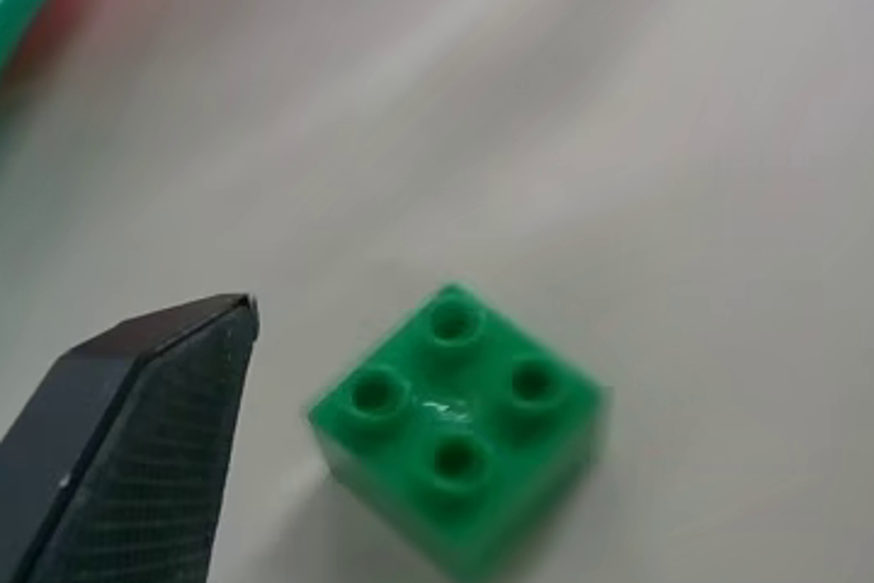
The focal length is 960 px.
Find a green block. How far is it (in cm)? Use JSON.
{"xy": [457, 428], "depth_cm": 13.9}
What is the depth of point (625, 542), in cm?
14.0
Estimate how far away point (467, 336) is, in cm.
14.7
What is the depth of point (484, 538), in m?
0.133
